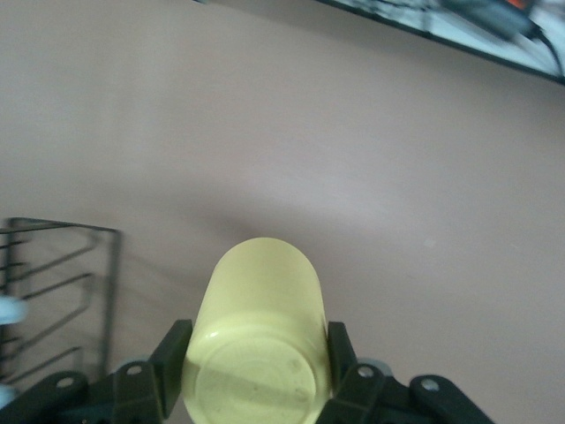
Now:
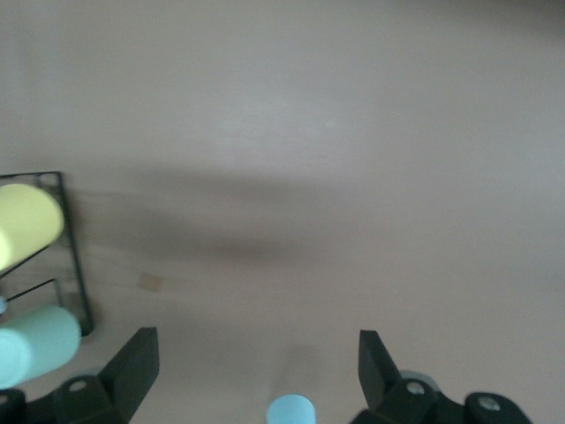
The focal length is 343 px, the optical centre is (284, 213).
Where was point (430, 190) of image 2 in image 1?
[535, 340]
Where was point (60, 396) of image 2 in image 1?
on the gripper
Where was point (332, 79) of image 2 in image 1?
[434, 186]
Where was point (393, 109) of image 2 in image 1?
[502, 233]
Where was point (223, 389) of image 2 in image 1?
out of view
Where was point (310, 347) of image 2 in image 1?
out of view
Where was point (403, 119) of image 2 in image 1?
[512, 248]
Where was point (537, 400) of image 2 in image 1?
out of view
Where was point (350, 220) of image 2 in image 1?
[424, 355]
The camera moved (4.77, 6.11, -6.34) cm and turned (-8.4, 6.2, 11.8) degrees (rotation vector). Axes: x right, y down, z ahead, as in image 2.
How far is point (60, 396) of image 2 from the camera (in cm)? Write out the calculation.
Match in image 1: it moves with the camera, so can't triangulate
Depth by eye ≈ 10.2 cm
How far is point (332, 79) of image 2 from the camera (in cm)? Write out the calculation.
Match in image 1: (434, 186)
Lens distortion: small
Without the rotation = (434, 186) rotated by (8.4, -6.2, -11.8) degrees = (382, 110)
Disparity in x = 382 - 332 = 50 px
Pixels from centre = 382 - 284 = 98 px
Depth = (focal length * move right - pixels from centre * move ahead) / disparity = (343 * 4.77 - 98 * (-6.34)) / 50 = (1636.11 - (-621.32)) / 50 = 2257.43 / 50 = 45.1 cm
